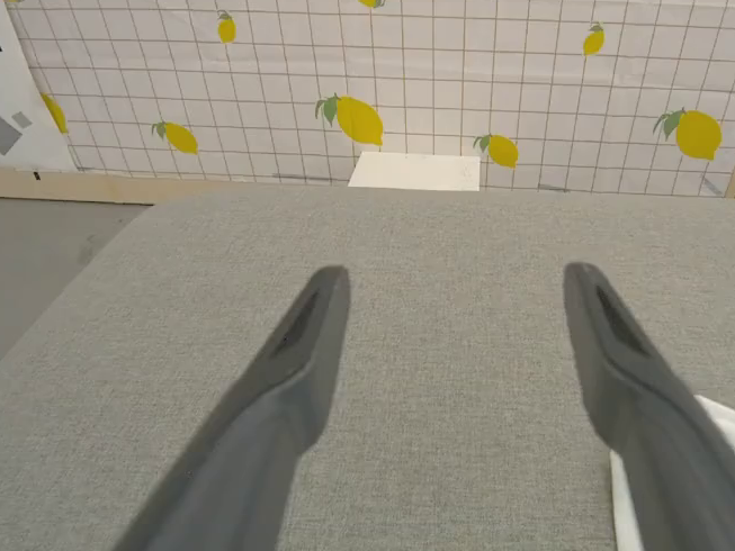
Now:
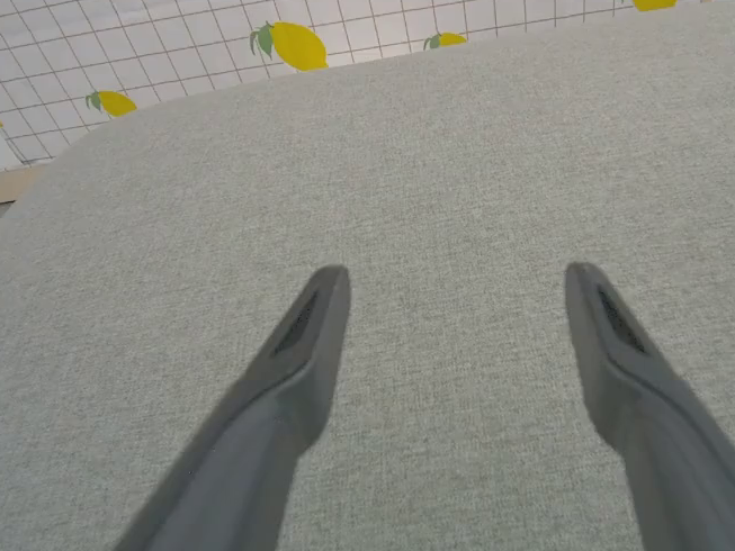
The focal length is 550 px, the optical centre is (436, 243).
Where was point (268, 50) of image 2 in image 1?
[330, 118]
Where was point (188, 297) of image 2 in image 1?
hidden
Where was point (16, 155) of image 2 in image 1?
[73, 161]
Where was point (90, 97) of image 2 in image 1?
[156, 125]
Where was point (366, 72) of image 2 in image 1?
[427, 211]
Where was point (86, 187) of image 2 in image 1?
[161, 277]
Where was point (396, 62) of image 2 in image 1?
[455, 206]
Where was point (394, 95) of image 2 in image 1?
[450, 250]
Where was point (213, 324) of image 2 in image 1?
hidden
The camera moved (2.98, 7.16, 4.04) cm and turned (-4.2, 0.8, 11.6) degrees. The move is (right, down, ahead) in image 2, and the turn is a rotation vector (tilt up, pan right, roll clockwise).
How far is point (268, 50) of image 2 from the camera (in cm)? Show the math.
Same point in image 1: (330, 118)
Lens distortion: small
Without the rotation = (330, 118) rotated by (4.2, -0.8, -11.6) degrees = (292, 100)
Shift in y = 100 − 50 = 50 px
Pixels from centre = 100 − 243 = -143 px
Depth = (focal length × move down − pixels from centre × move ahead) / shift = (550 × 7.16 − (-143) × 4.04) / 50 = (3938 − (-577.72)) / 50 = 4515.72 / 50 = 90.3 cm
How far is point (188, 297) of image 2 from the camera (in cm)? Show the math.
Same point in image 1: hidden, so can't triangulate
Depth ≈ 24.5 cm
